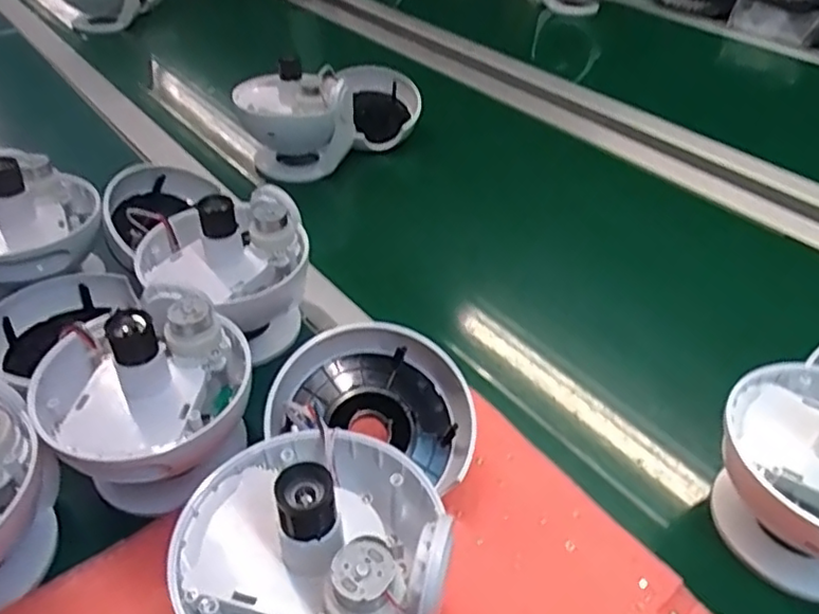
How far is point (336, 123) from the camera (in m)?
0.675
